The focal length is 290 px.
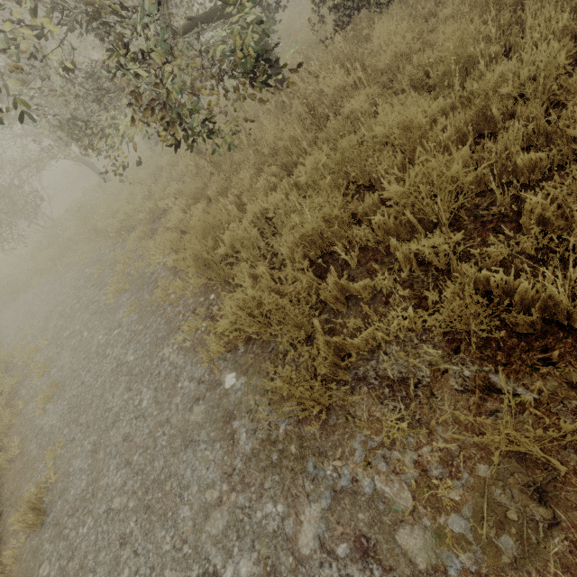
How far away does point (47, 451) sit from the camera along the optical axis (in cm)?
397

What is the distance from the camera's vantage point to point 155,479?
2691 mm

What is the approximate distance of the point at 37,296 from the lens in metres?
10.2

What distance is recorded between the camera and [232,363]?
3.03 metres

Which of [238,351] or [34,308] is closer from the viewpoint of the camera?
[238,351]

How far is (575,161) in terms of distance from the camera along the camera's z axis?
7.51 ft

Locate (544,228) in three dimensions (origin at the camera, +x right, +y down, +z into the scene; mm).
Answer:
(1870, -437, 2104)

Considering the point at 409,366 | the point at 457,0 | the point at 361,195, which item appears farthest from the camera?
the point at 457,0

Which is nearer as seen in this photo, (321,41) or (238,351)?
(238,351)

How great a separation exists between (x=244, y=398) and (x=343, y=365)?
1030mm

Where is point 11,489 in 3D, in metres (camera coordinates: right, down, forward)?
(-3.74, 2.72, 3.89)

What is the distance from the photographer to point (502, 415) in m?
1.64

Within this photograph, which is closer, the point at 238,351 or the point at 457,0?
the point at 238,351

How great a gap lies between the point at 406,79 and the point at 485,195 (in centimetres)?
252

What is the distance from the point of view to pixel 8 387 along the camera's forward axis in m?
6.12

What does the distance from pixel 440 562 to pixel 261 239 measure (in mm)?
3352

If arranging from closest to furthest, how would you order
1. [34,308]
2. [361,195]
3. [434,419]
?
[434,419] < [361,195] < [34,308]

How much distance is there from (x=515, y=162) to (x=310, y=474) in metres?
2.92

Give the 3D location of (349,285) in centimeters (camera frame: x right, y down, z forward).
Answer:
(54, -3, 255)

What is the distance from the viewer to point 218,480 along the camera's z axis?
7.68ft

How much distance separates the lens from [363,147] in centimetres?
308

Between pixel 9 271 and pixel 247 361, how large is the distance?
1906 cm

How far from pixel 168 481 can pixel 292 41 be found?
1284 cm
